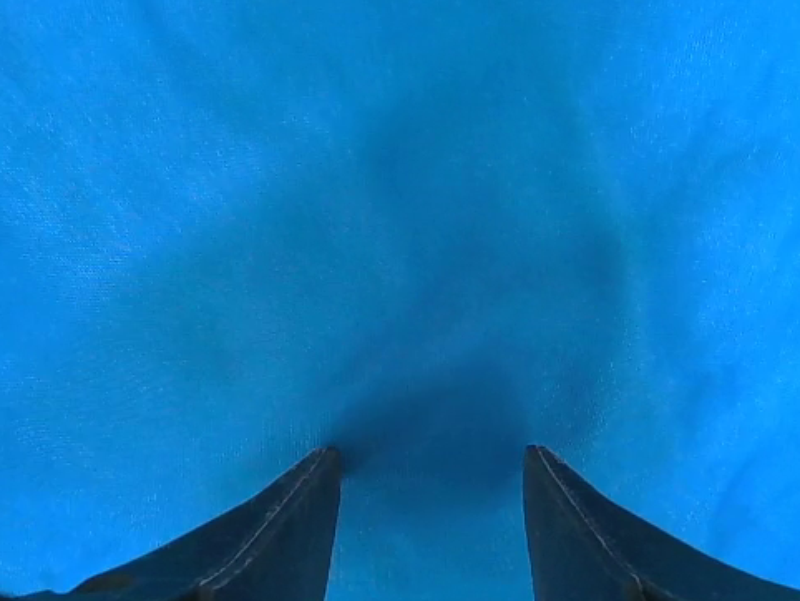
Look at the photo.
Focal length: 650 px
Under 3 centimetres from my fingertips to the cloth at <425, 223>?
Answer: No.
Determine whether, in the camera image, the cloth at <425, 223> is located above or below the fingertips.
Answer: Above.
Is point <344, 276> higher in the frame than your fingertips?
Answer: Yes.
